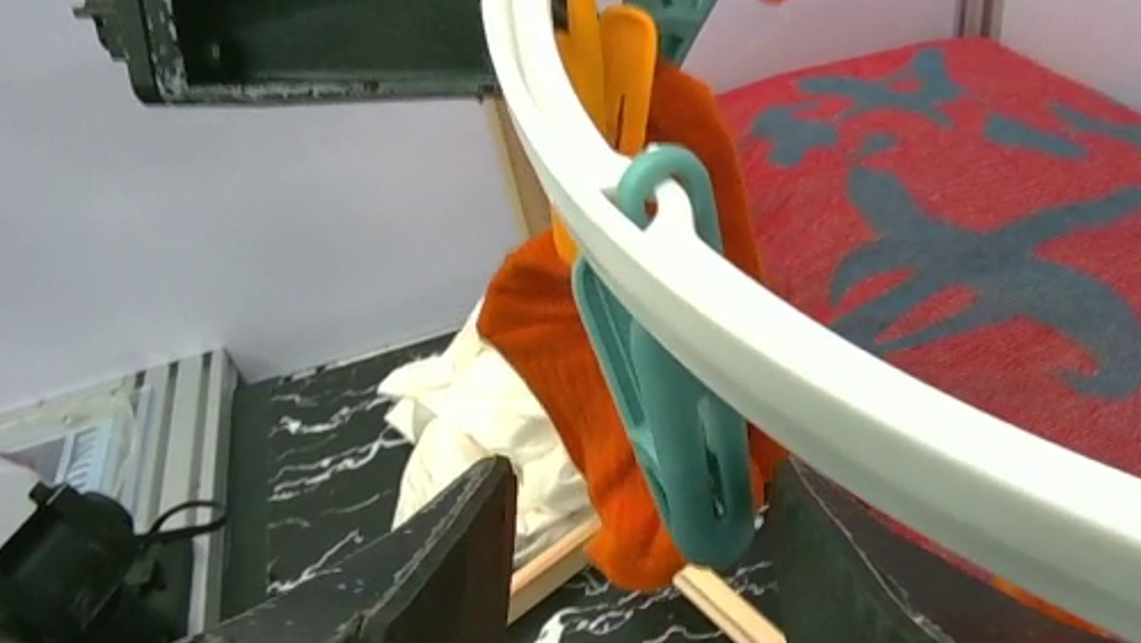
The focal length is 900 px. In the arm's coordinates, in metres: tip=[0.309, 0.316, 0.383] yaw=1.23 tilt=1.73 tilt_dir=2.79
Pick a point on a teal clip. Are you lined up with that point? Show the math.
Teal clip: pixel (689, 440)
Spot straight below the gripper: (634, 476)
Gap right in the picture: about 0.009 m
Gap up in the picture: about 0.000 m
Picture right, in the arm's axes = (cos(yaw), sin(yaw)) = (cos(1.23), sin(1.23)) = (0.334, 0.942)
Picture up, in the arm's axes = (-sin(yaw), cos(yaw)) = (-0.942, 0.334)
Move = gap right * picture right + gap up * picture up = 0.009 * (0.334, 0.942) + 0.000 * (-0.942, 0.334) = (0.003, 0.008) m
New position = tip + move = (0.309, 0.316) + (0.003, 0.008) = (0.312, 0.324) m
Length of the move = sqrt(0.003^2 + 0.008^2) = 0.009 m
Lined up (within 0.02 m)? 0.009 < 0.02, so yes
